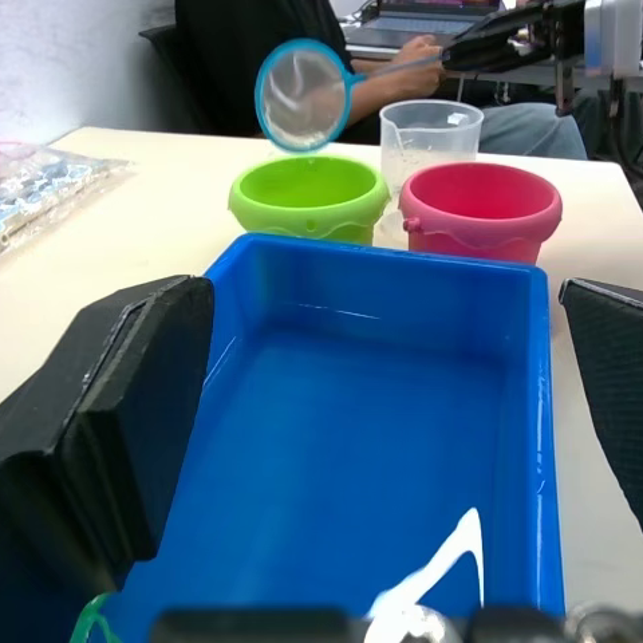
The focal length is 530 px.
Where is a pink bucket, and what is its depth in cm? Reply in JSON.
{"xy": [457, 197], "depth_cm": 40.1}
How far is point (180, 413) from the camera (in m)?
0.078
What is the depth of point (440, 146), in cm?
46.1
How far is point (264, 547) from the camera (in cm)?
24.0
